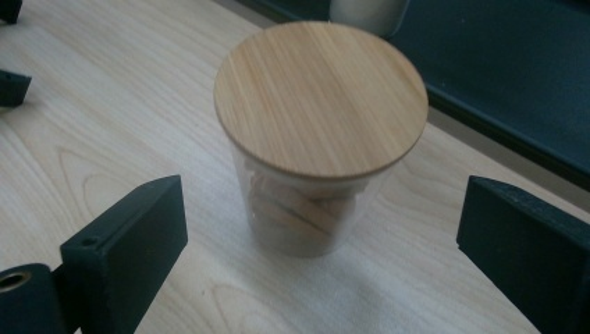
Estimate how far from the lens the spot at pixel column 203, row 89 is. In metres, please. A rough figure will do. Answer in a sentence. That's 0.23 metres.
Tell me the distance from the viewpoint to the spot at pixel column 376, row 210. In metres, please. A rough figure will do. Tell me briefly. Somewhere near 0.18 metres.
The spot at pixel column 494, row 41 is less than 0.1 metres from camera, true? nope
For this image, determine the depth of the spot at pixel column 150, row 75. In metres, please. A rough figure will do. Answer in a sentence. The spot at pixel column 150, row 75 sits about 0.24 metres away.
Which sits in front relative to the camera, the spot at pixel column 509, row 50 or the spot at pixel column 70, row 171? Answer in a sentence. The nearer one is the spot at pixel column 70, row 171.
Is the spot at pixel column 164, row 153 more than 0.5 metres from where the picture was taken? nope
